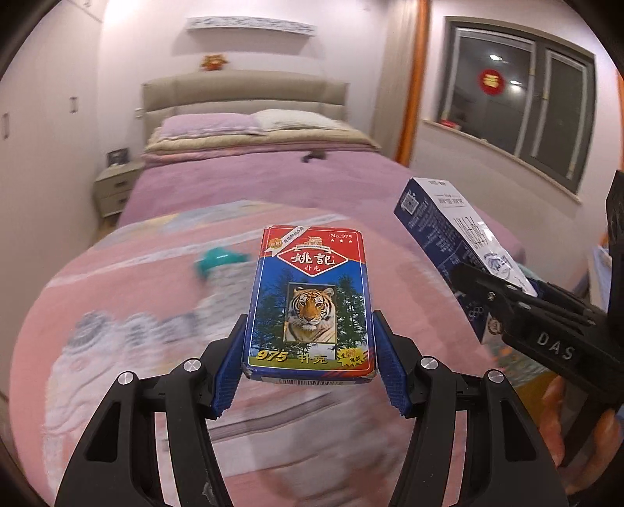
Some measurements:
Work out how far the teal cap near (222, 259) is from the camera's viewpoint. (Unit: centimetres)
23.9 centimetres

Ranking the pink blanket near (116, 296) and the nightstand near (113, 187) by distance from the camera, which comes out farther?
the nightstand

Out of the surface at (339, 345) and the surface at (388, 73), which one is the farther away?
the surface at (388, 73)

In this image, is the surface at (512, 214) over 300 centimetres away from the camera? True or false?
false

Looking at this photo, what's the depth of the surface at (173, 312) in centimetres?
20.6 centimetres

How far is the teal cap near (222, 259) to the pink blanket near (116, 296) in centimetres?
13.8 centimetres

